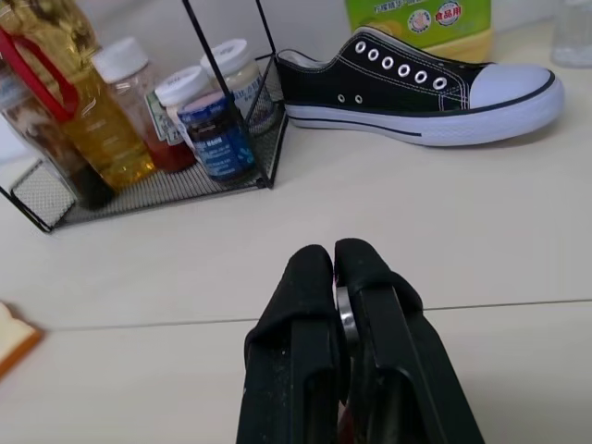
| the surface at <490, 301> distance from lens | 0.205 m |
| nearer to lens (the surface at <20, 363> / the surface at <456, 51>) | the surface at <20, 363> |
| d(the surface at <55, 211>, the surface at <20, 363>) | 0.231 m |
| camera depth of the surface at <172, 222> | 0.366 m |
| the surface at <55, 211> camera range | 0.460 m |
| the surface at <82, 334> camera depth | 0.290 m |
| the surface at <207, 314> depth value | 0.263 m |
